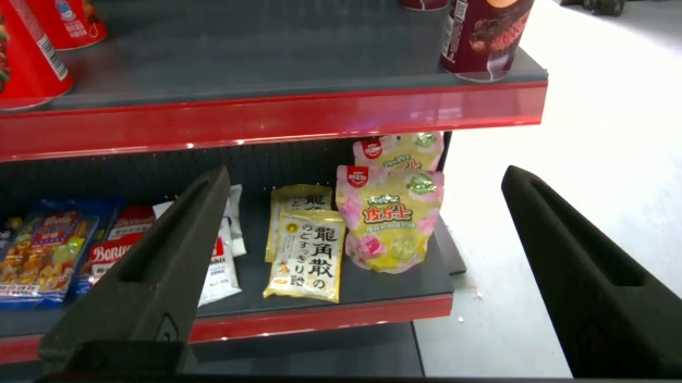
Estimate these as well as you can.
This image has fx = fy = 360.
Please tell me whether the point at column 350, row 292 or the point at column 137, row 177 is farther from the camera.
the point at column 137, row 177
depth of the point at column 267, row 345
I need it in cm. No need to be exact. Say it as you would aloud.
eighty-one centimetres
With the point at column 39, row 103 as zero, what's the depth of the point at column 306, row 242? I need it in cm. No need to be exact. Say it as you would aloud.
forty-one centimetres
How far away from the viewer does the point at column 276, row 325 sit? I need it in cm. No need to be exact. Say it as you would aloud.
sixty-five centimetres
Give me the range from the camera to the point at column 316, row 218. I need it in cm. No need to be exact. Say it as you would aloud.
seventy-four centimetres
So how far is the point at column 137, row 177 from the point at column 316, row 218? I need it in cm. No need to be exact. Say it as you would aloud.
forty centimetres
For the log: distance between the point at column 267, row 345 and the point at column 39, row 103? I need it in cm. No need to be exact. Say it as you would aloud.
sixty-seven centimetres
